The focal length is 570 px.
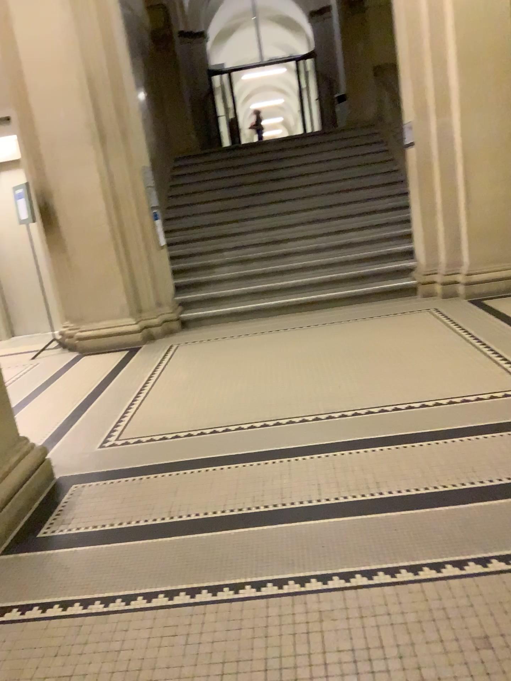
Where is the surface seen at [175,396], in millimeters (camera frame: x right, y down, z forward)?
(-578, 466, 4168)

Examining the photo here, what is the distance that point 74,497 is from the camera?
2.91 meters

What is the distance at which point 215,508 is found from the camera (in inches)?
102

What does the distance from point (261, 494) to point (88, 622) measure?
3.14ft

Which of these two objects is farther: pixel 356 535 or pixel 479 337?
pixel 479 337

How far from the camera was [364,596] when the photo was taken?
190 cm

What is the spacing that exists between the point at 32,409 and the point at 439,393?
2.99 meters

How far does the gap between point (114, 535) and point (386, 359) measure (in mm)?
2507

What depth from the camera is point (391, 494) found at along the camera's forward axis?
2482 mm

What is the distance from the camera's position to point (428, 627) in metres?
1.73

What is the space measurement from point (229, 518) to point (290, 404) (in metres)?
1.32

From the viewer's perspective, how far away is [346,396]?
371 centimetres

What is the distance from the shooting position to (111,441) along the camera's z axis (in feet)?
11.6

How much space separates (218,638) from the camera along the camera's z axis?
1819 mm

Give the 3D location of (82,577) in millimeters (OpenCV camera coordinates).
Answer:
(-674, 959, 2223)

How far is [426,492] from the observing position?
2.46 metres

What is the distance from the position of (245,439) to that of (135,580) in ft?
4.11

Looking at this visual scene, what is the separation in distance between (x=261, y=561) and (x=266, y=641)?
393 millimetres

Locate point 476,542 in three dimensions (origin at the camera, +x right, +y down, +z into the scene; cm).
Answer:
(82, 77, 208)
